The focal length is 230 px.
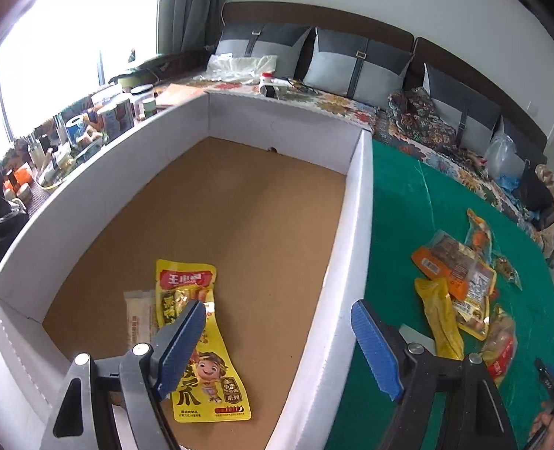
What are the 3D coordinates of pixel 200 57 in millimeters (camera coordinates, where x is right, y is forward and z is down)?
(-520, 1193, -1167)

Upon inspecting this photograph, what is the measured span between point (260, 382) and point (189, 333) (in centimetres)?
11.4

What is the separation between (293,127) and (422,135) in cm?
80.1

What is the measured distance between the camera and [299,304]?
21.6 centimetres

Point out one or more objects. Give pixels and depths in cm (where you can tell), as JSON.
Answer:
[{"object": "yellow snack pouch", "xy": [204, 358], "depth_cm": 15.9}, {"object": "white cardboard box", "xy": [352, 225]}, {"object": "pale wrapped bar", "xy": [138, 317], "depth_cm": 17.4}]

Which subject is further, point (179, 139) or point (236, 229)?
point (179, 139)

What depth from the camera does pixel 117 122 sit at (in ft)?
1.664

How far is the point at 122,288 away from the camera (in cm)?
19.3

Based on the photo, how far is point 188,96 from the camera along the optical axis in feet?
2.383

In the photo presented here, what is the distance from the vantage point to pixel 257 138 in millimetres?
394

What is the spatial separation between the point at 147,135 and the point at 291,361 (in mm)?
336

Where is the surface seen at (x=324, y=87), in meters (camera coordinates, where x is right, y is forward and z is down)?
(0.256, 1.061, -0.753)

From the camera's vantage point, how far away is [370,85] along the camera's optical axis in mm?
957

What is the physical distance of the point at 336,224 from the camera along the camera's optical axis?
303 millimetres

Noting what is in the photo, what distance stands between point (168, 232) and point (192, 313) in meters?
0.187

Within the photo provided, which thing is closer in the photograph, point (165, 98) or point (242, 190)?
point (242, 190)

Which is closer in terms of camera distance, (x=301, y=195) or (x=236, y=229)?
(x=236, y=229)

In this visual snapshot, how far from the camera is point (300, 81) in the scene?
3.569ft
